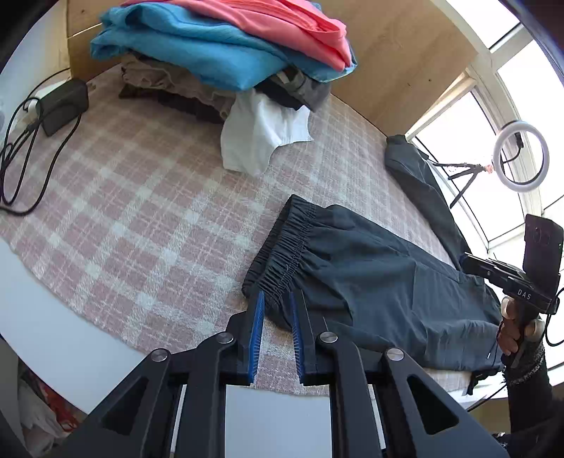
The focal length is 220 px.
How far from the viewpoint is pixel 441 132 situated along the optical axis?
0.51 meters

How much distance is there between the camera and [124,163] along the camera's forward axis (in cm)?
13.4

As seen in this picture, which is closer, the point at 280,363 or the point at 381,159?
the point at 280,363

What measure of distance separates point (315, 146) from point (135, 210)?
0.709 feet

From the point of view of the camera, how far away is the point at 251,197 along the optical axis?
0.18 m

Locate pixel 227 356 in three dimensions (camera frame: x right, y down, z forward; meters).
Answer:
(-0.017, 0.040, 0.064)

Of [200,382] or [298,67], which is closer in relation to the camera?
[200,382]

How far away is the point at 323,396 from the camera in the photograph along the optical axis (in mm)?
142

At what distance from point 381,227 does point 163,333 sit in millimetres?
258

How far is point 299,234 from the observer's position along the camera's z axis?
0.602 feet

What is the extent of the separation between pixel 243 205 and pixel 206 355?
12.9cm

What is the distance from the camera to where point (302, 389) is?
138 mm

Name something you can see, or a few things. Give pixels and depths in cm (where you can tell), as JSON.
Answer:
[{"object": "white cloth", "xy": [261, 137], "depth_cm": 18.1}, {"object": "tripod", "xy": [521, 158]}, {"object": "checked bedcover", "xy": [140, 218], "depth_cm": 12.8}]

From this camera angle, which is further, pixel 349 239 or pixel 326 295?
pixel 349 239

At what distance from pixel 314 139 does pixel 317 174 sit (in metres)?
0.07

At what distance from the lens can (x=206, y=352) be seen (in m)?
0.06

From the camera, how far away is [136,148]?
144 millimetres

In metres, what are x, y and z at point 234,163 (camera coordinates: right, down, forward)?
(-0.040, -0.069, 0.185)
